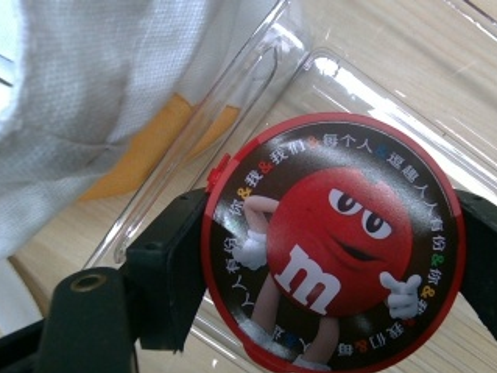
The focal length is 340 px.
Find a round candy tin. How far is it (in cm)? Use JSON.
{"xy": [332, 236], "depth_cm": 7.0}
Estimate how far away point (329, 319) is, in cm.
7.0
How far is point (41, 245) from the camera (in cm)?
16.3
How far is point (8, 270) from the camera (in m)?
0.16
